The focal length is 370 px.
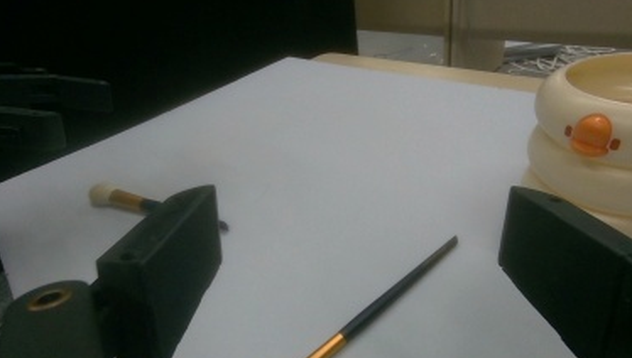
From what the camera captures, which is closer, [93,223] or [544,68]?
[93,223]

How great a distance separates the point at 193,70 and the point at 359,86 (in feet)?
2.030

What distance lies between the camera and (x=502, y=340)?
0.191 meters

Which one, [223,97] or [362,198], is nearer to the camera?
[362,198]

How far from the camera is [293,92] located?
53.5cm

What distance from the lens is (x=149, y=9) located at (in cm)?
84.9

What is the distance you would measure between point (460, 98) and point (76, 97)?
388 mm

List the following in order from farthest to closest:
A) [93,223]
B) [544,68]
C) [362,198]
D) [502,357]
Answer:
[544,68] > [93,223] > [362,198] > [502,357]

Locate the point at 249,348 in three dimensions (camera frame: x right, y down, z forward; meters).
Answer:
(-0.039, 0.100, 0.216)

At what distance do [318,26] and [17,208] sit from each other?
116.8 centimetres

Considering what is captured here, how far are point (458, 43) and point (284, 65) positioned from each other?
136.8 centimetres

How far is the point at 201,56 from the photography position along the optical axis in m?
0.983

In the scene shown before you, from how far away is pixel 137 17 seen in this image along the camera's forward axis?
0.830 metres

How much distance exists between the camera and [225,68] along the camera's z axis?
1056 mm

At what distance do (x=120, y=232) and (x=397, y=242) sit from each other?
24.2 centimetres

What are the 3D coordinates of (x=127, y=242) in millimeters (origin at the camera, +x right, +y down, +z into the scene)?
(-36, 12, 71)

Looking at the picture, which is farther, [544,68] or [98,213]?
[544,68]

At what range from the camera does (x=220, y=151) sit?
0.425 m

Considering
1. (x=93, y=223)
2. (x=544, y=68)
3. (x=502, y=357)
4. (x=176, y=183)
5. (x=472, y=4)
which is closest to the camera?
(x=502, y=357)

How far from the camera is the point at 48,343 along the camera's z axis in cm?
5.1

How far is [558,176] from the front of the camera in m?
0.213

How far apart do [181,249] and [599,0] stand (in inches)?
68.99

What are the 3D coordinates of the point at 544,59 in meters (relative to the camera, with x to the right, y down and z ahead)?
(1.380, -0.718, 2.163)
